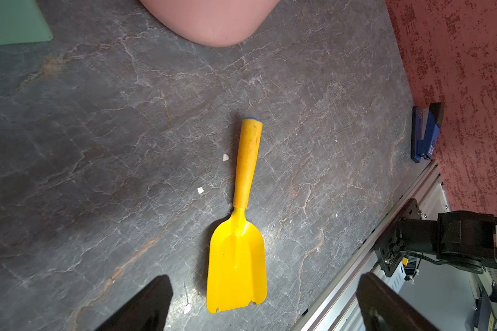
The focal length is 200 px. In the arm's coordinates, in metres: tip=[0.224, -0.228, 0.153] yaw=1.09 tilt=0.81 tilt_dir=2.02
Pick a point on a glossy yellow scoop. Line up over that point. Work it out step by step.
Glossy yellow scoop: pixel (236, 279)
Spot straight below the gripper: (195, 240)
Error right in the picture ≈ 0.044 m
Error up in the picture ≈ -0.044 m
Picture right, in the arm's axes = (cos(yaw), sin(yaw)) = (cos(1.09), sin(1.09)) = (0.462, 0.887)
Picture up, in the arm's axes = (-sin(yaw), cos(yaw)) = (-0.887, 0.462)
Move = error right × picture right + error up × picture up = 0.044 × (0.462, 0.887) + (-0.044) × (-0.887, 0.462) = (0.059, 0.019) m
Target = tip + move = (0.224, -0.228) + (0.059, 0.019) = (0.283, -0.209) m
Distance to move = √(0.059² + 0.019²) = 0.062 m
Lined up before the move (within 0.02 m)? 0.062 ≥ 0.02, so no
